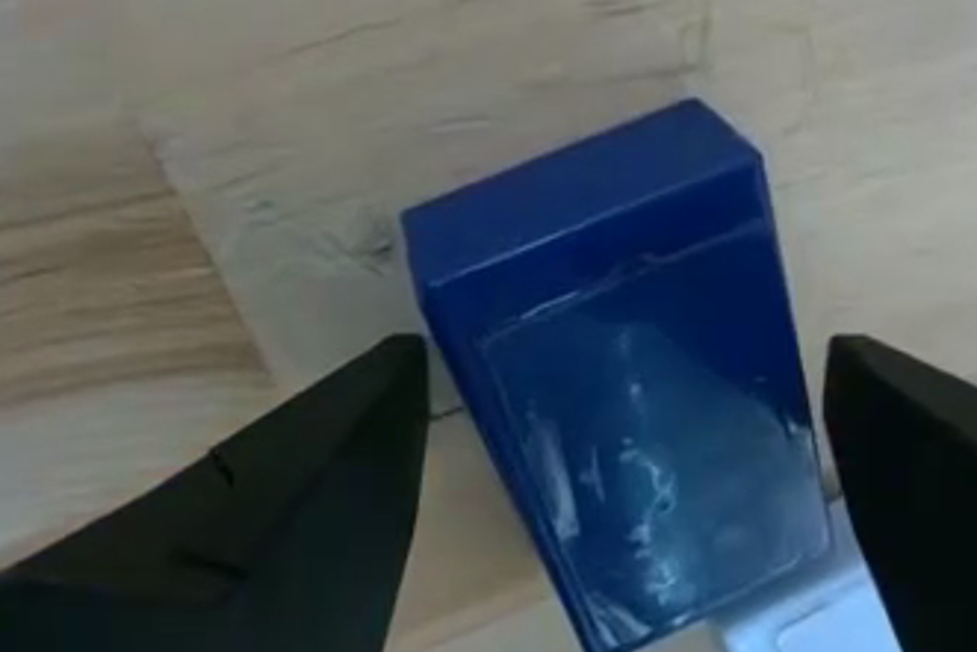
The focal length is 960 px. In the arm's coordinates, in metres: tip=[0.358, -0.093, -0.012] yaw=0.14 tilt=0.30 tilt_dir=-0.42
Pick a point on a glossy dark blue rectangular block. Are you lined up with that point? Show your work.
Glossy dark blue rectangular block: pixel (627, 387)
Spot straight below the gripper: (633, 370)
Gap right in the picture ≈ -0.006 m
Gap up in the picture ≈ 0.009 m
Picture right, in the arm's axes = (cos(yaw), sin(yaw)) = (cos(0.14), sin(0.14)) = (0.990, 0.140)
Picture up, in the arm's axes = (-sin(yaw), cos(yaw)) = (-0.140, 0.990)
Move = gap right · picture right + gap up · picture up = -0.006 · (0.990, 0.140) + 0.009 · (-0.140, 0.990) = (-0.007, 0.008) m
Target = tip + move = (0.358, -0.093) + (-0.007, 0.008) = (0.351, -0.085) m
Length of the move = √((-0.007)² + 0.008²) = 0.011 m
Lined up (within 0.02 m)? 0.011 < 0.02, so yes
